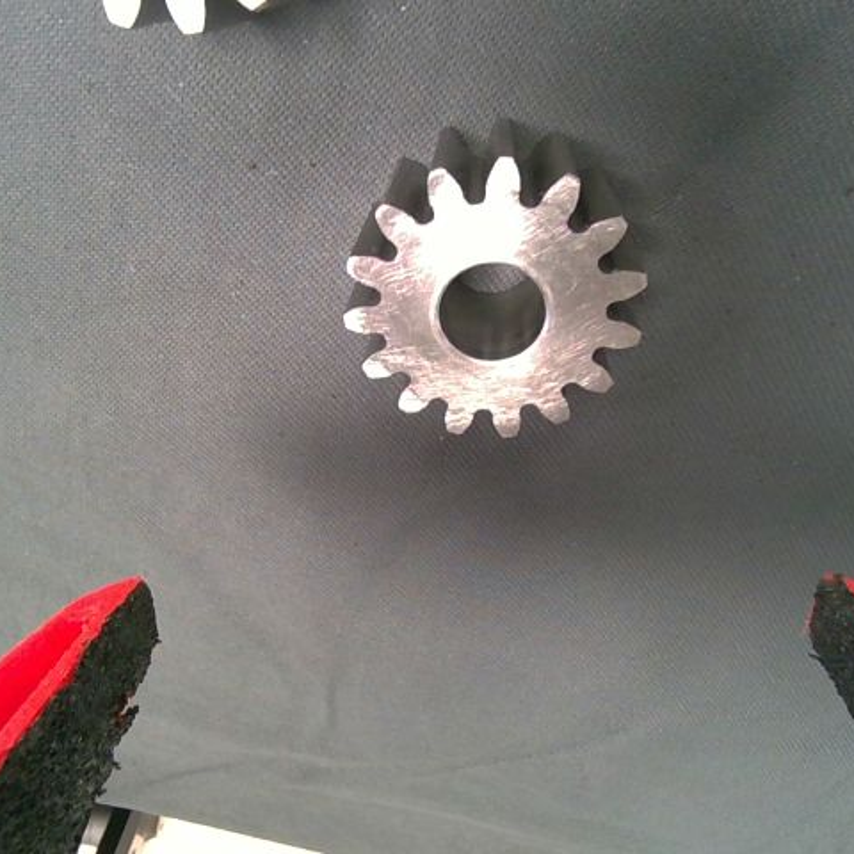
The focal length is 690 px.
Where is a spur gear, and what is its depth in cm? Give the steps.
Pixel: (500, 354)
Opposite edges: (399, 402), (591, 189)
Apparent size = sqrt((591 - 399)^2 + (402 - 189)^2) = 287 px
Actual size: about 4.1 cm
Distance from the camera = focal length * actual size / apparent size = 690 * 4.1 / 287 = 9.9 cm
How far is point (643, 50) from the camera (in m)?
0.10
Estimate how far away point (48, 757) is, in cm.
7.1
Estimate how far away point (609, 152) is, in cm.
10.5
